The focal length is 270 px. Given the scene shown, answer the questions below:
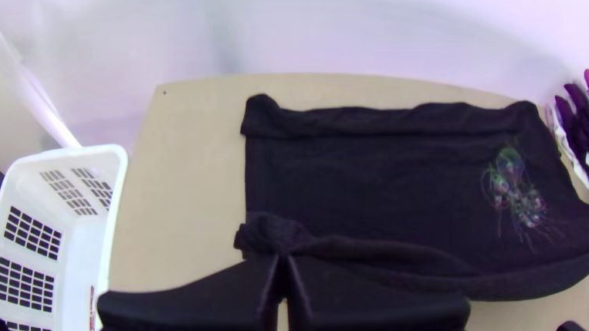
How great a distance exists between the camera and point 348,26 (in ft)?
1.526

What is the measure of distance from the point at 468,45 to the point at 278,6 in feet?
1.424

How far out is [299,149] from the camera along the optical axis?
37.2 centimetres

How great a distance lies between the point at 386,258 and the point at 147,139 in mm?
392

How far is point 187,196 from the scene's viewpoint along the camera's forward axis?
1.093 ft

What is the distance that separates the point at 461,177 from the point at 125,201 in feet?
1.662

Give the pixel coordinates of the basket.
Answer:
[76, 258]

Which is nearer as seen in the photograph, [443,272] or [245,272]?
[245,272]

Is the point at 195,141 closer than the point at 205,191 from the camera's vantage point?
No

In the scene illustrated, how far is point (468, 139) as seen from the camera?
0.399 meters

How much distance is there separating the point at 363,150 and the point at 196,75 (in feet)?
1.281

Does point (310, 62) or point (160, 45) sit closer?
point (160, 45)

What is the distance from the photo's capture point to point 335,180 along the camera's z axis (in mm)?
348

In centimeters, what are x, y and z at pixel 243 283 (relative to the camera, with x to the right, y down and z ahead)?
(-1.3, 2.9, 6.1)

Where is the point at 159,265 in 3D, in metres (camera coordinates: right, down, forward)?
(-0.167, 0.122, 0.283)

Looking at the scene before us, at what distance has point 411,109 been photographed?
0.420 meters

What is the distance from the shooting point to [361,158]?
36.7 cm

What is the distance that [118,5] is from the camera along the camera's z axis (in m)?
0.335
